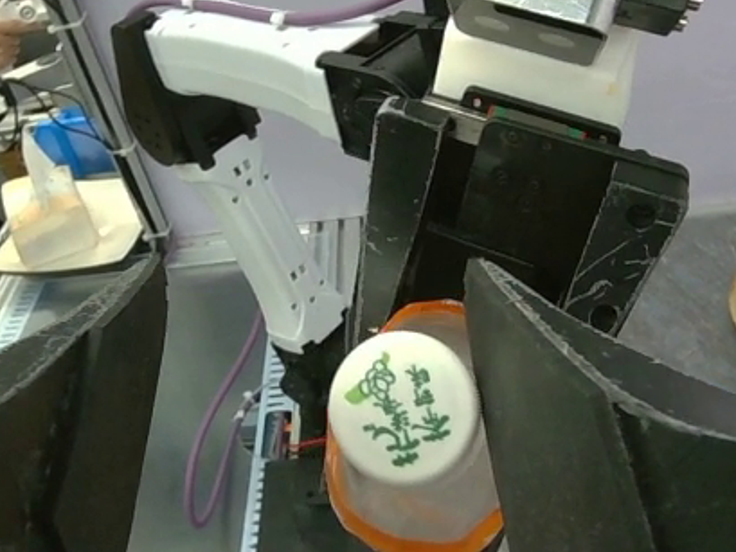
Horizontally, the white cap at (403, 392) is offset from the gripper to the right.
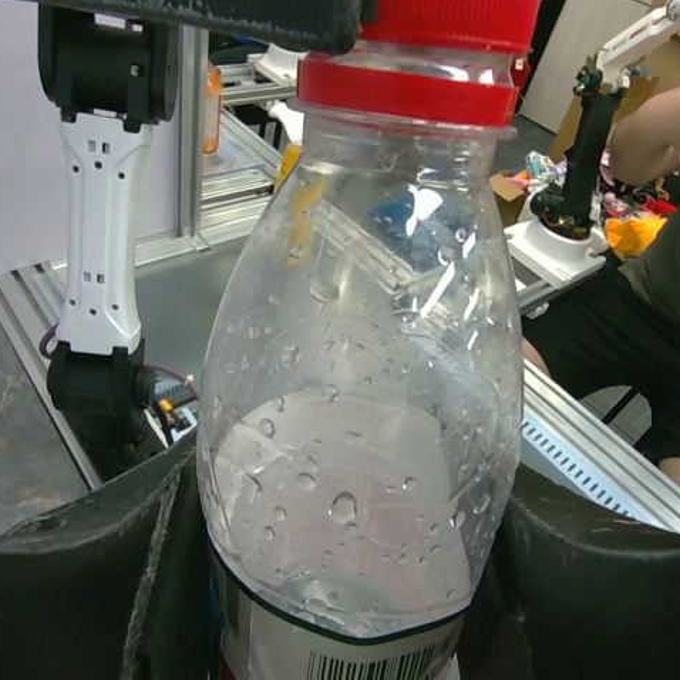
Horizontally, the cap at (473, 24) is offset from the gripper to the right.
